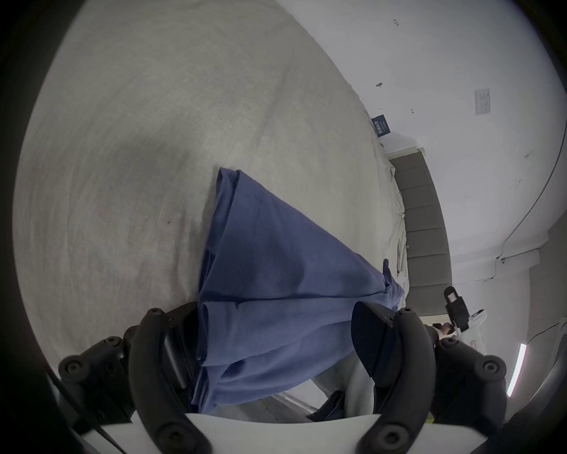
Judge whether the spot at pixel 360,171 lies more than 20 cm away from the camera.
yes
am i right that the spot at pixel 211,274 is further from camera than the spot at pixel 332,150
no
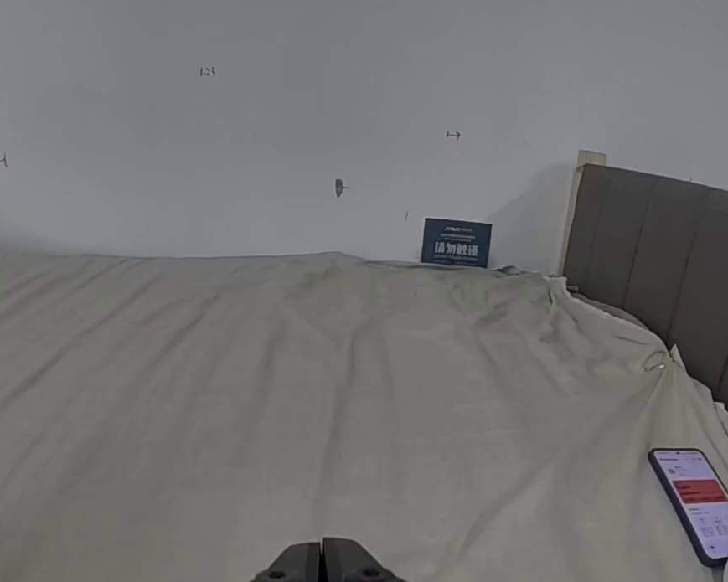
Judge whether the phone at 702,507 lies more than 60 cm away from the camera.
no
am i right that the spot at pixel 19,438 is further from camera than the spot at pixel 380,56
no
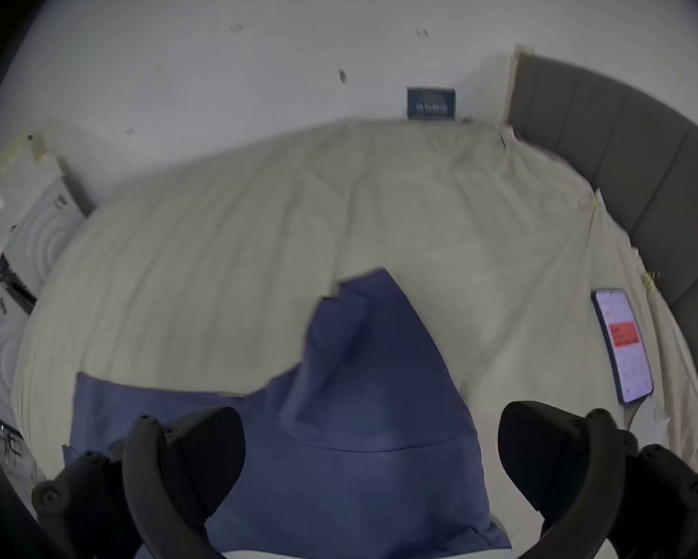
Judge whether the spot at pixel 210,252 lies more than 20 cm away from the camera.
yes
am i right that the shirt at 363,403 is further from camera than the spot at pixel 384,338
no
